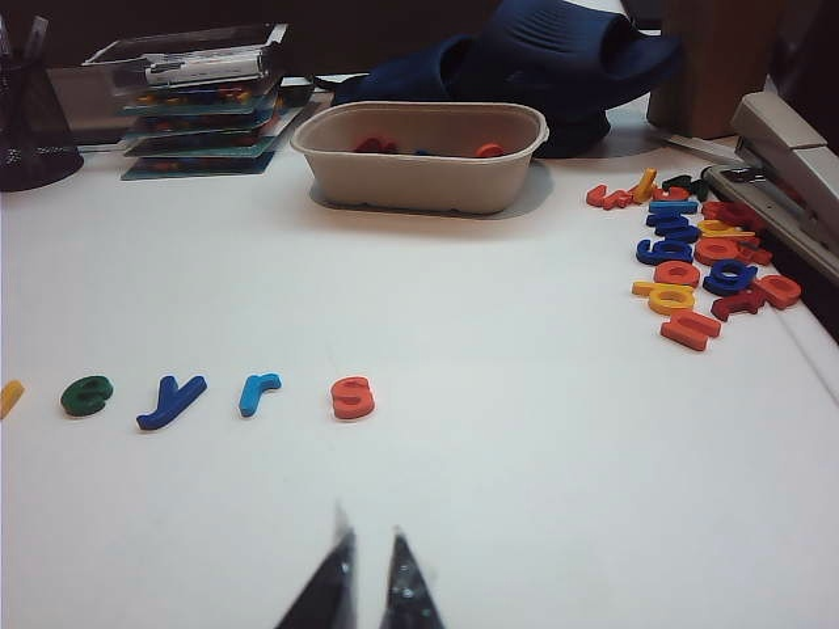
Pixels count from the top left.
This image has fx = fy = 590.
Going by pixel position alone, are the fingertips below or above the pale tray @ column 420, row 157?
below
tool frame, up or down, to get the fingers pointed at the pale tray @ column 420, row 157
down
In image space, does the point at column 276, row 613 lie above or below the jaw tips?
below
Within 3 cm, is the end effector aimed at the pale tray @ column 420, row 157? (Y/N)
N
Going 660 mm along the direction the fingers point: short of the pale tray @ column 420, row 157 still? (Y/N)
N
